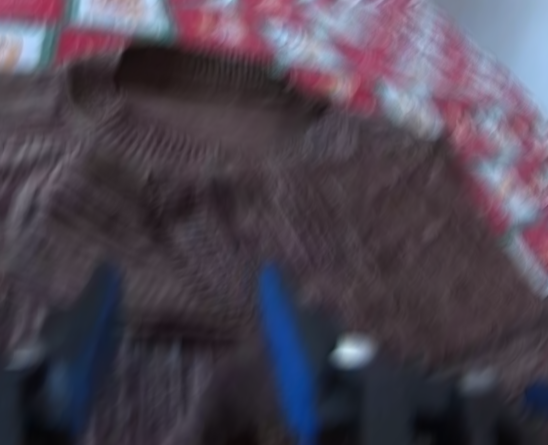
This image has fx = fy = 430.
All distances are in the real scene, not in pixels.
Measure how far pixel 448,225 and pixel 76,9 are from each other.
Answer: ~0.321m.
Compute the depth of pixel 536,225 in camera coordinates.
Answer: ~0.375m.
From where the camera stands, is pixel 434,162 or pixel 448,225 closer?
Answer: Pixel 448,225.
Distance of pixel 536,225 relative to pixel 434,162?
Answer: ~0.163m.
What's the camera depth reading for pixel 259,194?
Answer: ~0.222m.
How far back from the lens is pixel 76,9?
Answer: ~0.275m.
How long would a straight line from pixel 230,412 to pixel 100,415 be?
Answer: ~0.046m.
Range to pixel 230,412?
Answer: ~0.144m.
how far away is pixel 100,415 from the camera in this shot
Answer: ~0.126m.
